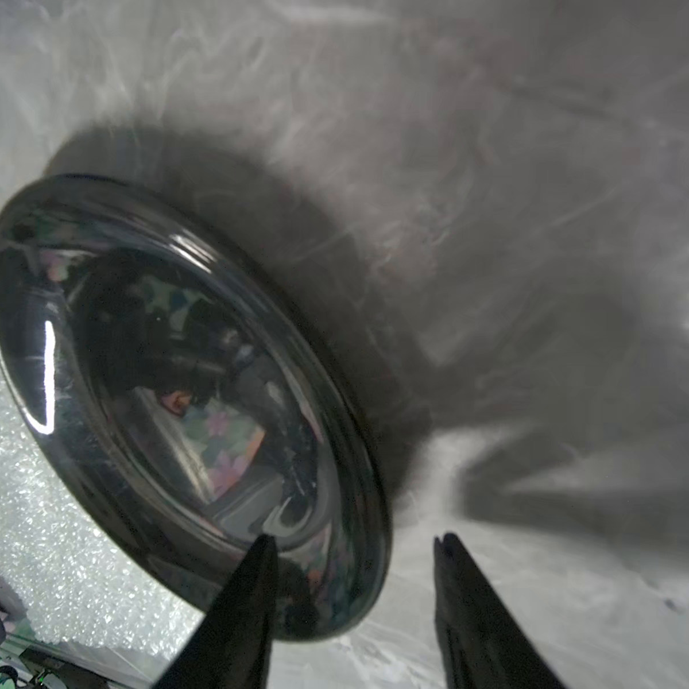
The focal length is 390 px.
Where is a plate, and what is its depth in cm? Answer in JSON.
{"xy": [158, 381], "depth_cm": 13.3}
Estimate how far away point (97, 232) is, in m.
0.104
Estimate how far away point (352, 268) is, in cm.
8.9
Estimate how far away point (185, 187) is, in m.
0.099
